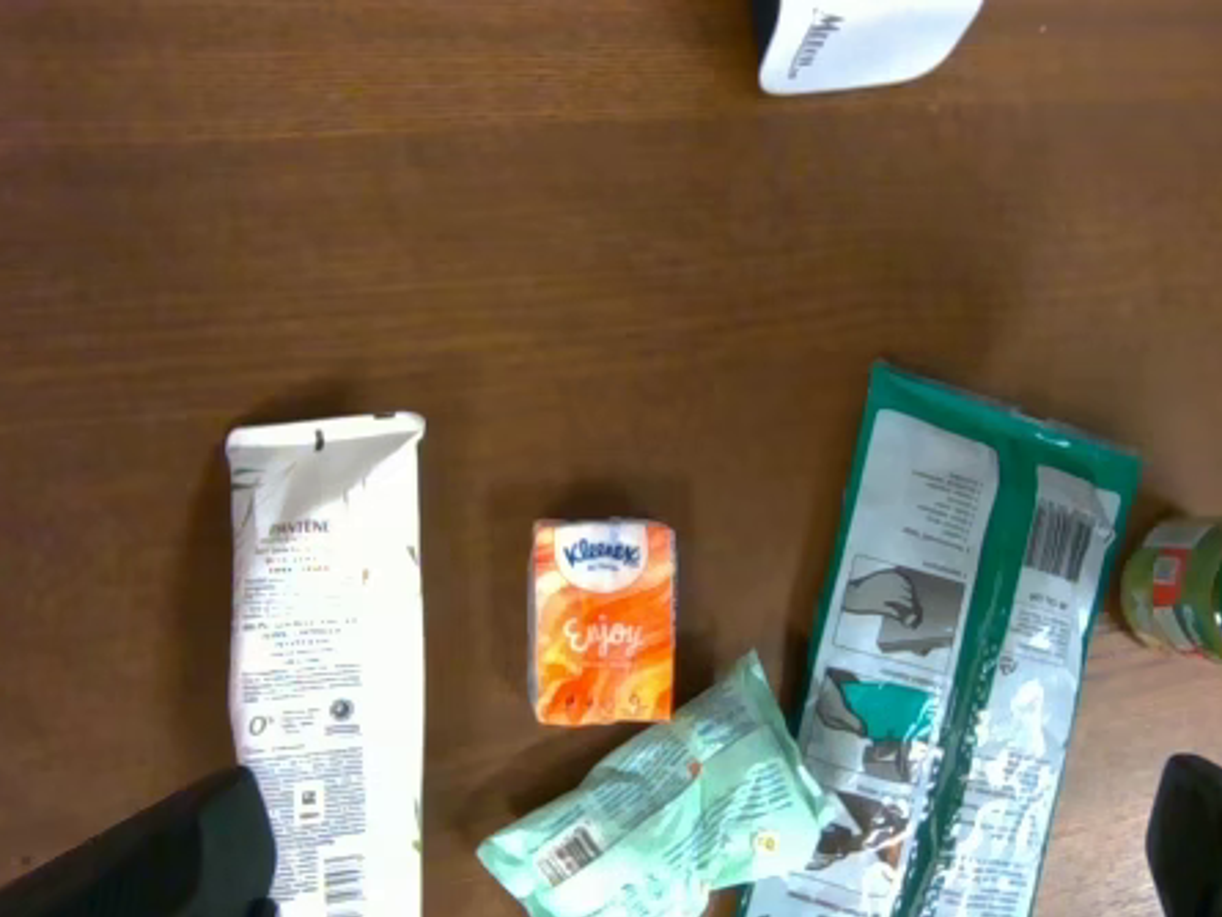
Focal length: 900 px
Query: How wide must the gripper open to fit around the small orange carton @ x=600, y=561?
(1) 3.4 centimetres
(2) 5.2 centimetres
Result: (2) 5.2 centimetres
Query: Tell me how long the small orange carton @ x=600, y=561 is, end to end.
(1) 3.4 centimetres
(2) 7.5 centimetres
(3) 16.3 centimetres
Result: (2) 7.5 centimetres
